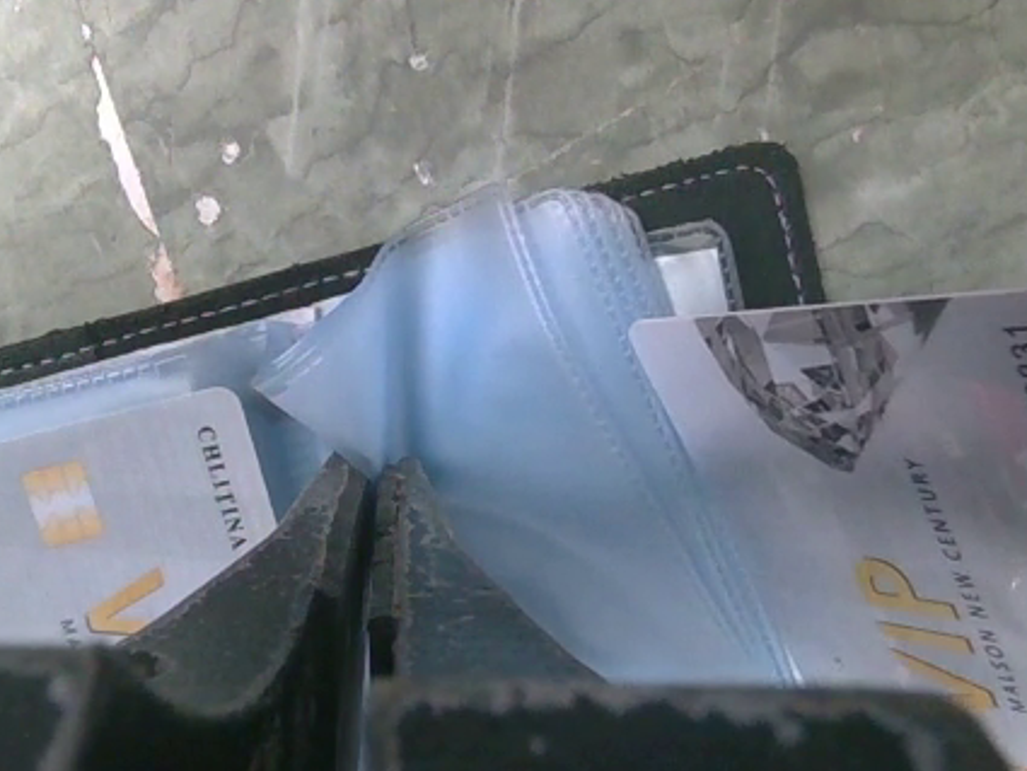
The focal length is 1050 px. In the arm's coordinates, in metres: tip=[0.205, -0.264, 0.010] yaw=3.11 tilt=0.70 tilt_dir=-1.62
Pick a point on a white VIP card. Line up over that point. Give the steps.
White VIP card: pixel (37, 537)
Going straight down, the gripper lands at: (380, 465)
Error right in the image: about -0.047 m
Error up in the image: about -0.006 m
Image right, in the arm's axes = (cos(yaw), sin(yaw)) = (cos(3.11), sin(3.11)) = (-1.000, 0.032)
Image up, in the arm's axes = (-sin(yaw), cos(yaw)) = (-0.032, -1.000)
Move = error right * image right + error up * image up = -0.047 * (-1.000, 0.032) + (-0.006) * (-0.032, -1.000) = (0.047, 0.004) m
New position = tip + move = (0.205, -0.264) + (0.047, 0.004) = (0.252, -0.260) m
Length of the move = sqrt(0.047^2 + 0.004^2) = 0.047 m
Lined up before the move (within 0.02 m)? 0.047 >= 0.02, so no
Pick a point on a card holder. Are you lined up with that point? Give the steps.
Card holder: pixel (721, 199)
Going straight down, the gripper lands at: (380, 465)
Error right in the image: about 0.047 m
Error up in the image: about 0.039 m
Image right, in the arm's axes = (cos(yaw), sin(yaw)) = (cos(3.11), sin(3.11)) = (-1.000, 0.032)
Image up, in the arm's axes = (-sin(yaw), cos(yaw)) = (-0.032, -1.000)
Move = error right * image right + error up * image up = 0.047 * (-1.000, 0.032) + 0.039 * (-0.032, -1.000) = (-0.048, -0.037) m
New position = tip + move = (0.205, -0.264) + (-0.048, -0.037) = (0.157, -0.301) m
Length of the move = sqrt((-0.048)^2 + (-0.037)^2) = 0.061 m
Lined up (within 0.02 m)? 0.061 >= 0.02, so no
